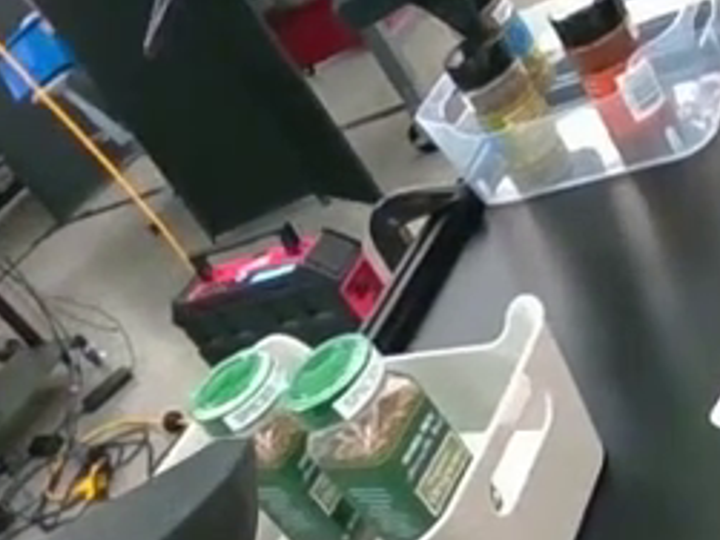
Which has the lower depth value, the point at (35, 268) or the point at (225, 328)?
the point at (225, 328)
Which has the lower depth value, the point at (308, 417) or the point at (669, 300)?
the point at (308, 417)
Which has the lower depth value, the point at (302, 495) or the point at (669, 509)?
the point at (669, 509)
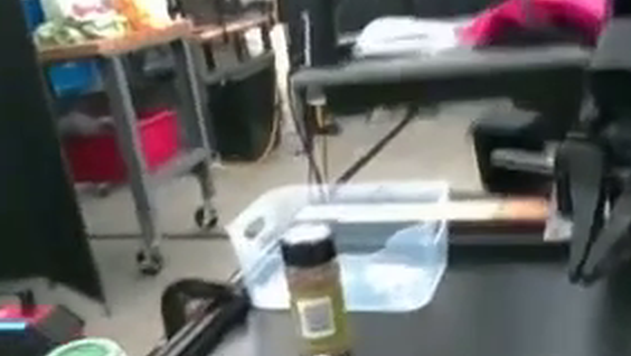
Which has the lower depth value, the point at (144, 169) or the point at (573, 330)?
the point at (573, 330)
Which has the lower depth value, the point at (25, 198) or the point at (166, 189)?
the point at (25, 198)
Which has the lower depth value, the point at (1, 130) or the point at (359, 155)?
the point at (1, 130)
